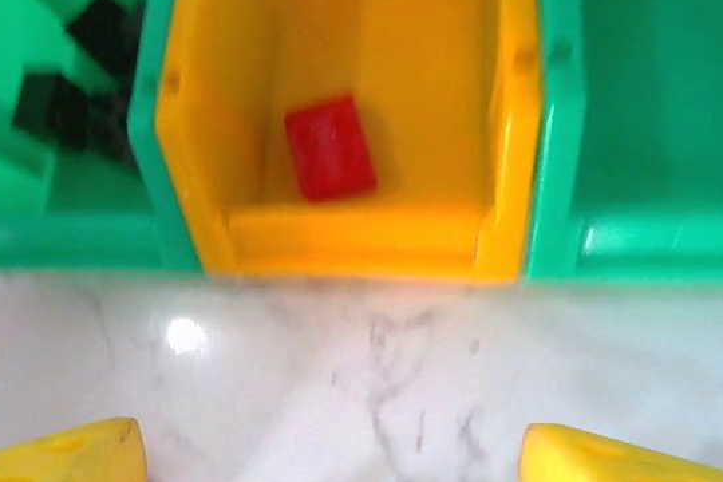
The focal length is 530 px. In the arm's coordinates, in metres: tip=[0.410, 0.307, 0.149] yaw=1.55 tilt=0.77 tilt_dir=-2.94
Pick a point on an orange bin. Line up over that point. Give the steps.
Orange bin: at (343, 234)
Where the gripper would land: (400, 432)
Error right in the picture ≈ -0.013 m
Error up in the picture ≈ 0.068 m
Picture right, in the arm's axes = (cos(yaw), sin(yaw)) = (cos(1.55), sin(1.55)) = (0.021, 1.000)
Picture up, in the arm's axes = (-sin(yaw), cos(yaw)) = (-1.000, 0.021)
Move = error right * picture right + error up * picture up = -0.013 * (0.021, 1.000) + 0.068 * (-1.000, 0.021) = (-0.068, -0.012) m
Goal = tip + move = (0.410, 0.307) + (-0.068, -0.012) = (0.342, 0.295) m
Length of the move = sqrt((-0.068)^2 + (-0.012)^2) = 0.069 m
Lined up before the move (within 0.02 m)? 0.069 >= 0.02, so no
